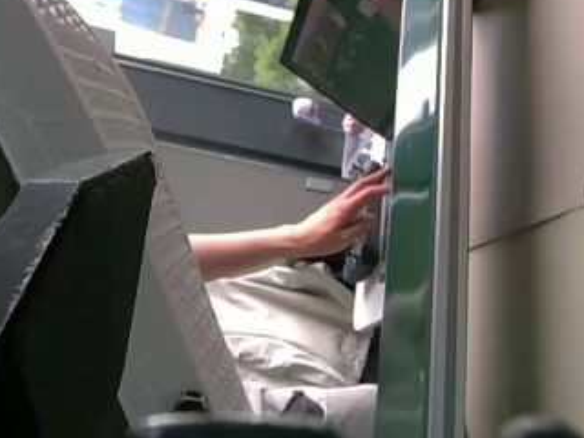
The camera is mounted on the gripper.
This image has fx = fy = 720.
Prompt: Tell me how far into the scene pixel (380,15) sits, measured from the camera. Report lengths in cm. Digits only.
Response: 80.4

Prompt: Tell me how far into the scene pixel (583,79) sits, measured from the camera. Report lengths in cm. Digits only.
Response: 39.8

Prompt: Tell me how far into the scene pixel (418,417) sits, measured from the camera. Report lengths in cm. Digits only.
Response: 38.7

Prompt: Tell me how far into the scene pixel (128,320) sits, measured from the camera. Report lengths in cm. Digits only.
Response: 9.2

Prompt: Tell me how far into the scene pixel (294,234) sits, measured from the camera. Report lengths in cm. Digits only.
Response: 94.8

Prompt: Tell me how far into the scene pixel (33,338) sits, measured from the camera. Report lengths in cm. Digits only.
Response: 6.4

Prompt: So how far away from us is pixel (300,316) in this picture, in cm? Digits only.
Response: 130.0

